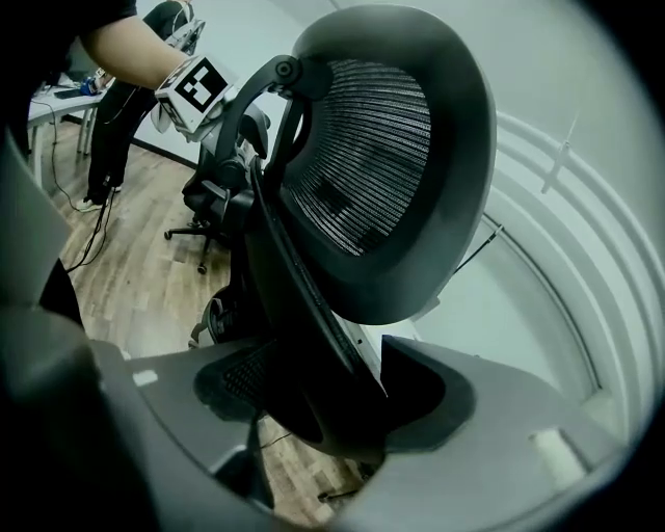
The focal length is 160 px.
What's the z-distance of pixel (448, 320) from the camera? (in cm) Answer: The camera sees pixel (448, 320) at a depth of 101.5 centimeters.
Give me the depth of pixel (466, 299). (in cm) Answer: The z-distance from the camera to pixel (466, 299) is 96.1 centimeters.
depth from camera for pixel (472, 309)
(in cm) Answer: Pixel (472, 309) lies at roughly 91.5 centimeters from the camera.
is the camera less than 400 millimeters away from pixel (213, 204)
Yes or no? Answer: no
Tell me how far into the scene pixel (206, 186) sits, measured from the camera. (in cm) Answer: Pixel (206, 186) appears at a camera distance of 65.9 centimeters.
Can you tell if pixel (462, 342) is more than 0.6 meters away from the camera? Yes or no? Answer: yes
